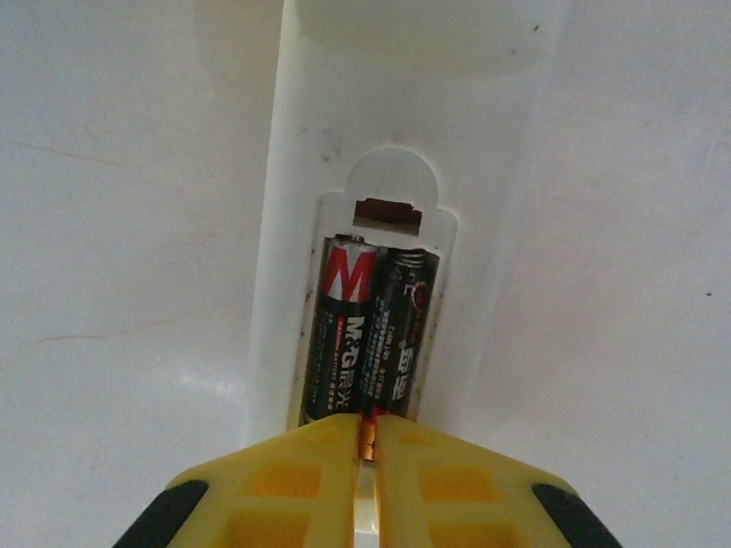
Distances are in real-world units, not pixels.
The direct distance between pixel (26, 333) and pixel (292, 174) works out to nine centimetres.
Along the camera's viewing axis, pixel (292, 174) is eight centimetres out.
Relative to the camera, pixel (144, 419) sits at a depth of twelve centimetres.
